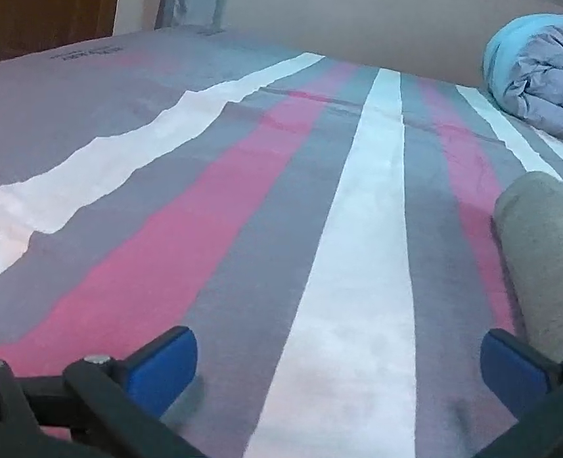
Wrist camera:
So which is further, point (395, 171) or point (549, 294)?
Point (395, 171).
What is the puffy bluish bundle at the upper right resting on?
On the spread-out bed sheet
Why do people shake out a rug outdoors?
To get rid of dust and crumbs
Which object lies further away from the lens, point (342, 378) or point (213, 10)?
Point (213, 10).
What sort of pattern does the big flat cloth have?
It has long stripes in grey, pink and white.
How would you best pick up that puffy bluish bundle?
Pinch a thick fold and lift slowly
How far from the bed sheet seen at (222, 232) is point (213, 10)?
1.503 metres.
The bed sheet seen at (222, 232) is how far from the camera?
0.279 metres.
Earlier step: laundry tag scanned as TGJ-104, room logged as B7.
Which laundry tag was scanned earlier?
TGJ-104
